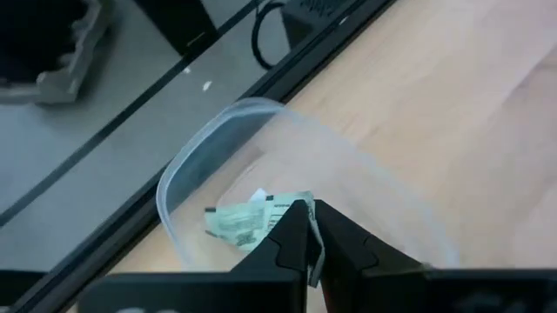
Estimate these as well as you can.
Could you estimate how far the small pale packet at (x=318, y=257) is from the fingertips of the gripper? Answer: About 1 in.
